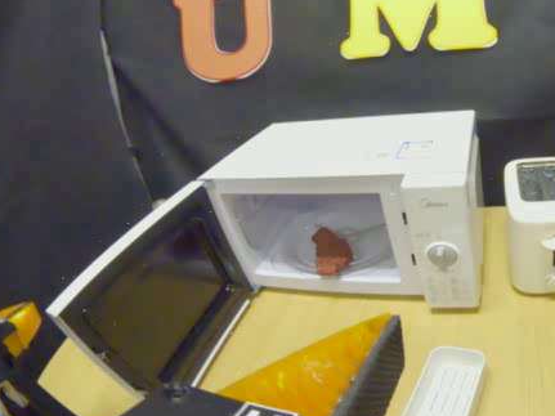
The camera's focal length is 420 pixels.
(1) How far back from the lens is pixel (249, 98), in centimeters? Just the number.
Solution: 102.3
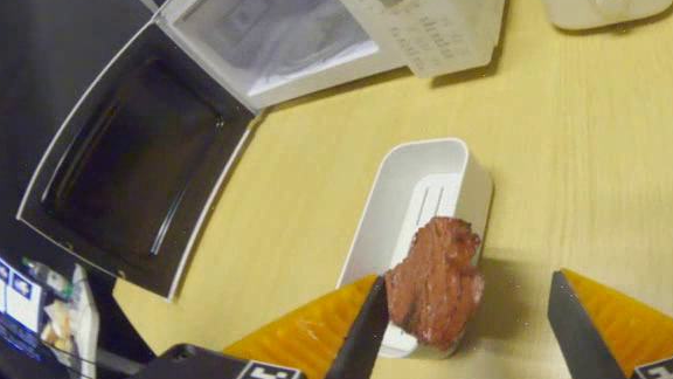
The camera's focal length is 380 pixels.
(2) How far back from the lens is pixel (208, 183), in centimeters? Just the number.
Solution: 50.9
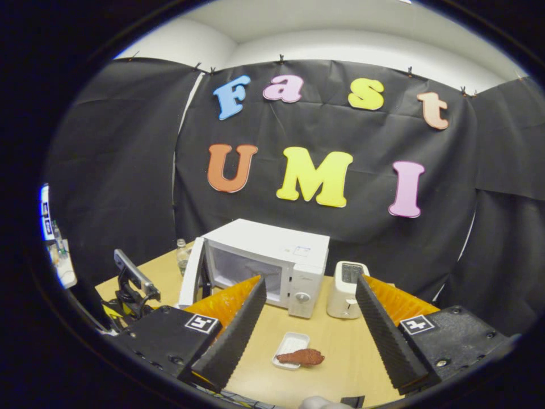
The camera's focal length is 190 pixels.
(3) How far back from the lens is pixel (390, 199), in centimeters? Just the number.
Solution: 72.9
